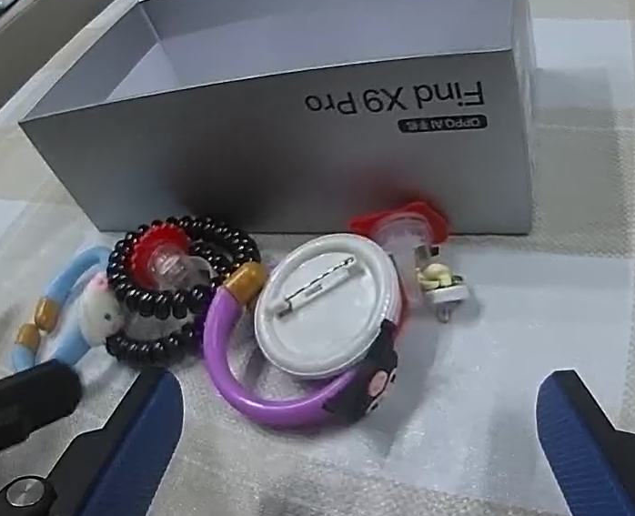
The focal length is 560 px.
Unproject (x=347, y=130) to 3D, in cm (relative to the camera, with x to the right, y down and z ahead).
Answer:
(0.8, -3.5, 15.3)

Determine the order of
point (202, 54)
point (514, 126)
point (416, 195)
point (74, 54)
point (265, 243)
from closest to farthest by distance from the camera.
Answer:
point (514, 126)
point (416, 195)
point (265, 243)
point (202, 54)
point (74, 54)

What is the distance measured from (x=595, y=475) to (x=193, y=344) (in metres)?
0.128

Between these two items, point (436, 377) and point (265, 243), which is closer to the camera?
point (436, 377)

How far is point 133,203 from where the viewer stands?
0.720 feet

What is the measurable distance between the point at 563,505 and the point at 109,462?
96mm

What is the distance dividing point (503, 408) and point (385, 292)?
0.042 m

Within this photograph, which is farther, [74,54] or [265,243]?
[74,54]

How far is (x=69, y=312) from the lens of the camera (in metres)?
0.212

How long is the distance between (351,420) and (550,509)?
56mm

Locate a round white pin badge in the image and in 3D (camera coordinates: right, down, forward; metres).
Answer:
[329, 305], at (0.003, 0.013, 0.151)

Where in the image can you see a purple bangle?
[275,387]

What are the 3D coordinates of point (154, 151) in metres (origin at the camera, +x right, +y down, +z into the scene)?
(-0.058, -0.037, 0.191)

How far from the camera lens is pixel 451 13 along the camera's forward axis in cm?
20.9

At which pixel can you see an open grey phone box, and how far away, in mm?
(329, 132), 156 mm

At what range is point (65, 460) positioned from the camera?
0.268ft

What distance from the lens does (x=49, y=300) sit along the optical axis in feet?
0.683

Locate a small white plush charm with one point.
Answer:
(97, 318)

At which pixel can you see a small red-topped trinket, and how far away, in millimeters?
[407, 227], 161 millimeters

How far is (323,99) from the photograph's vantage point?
0.148 metres

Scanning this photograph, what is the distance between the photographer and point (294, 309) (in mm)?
155

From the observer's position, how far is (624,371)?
0.125m
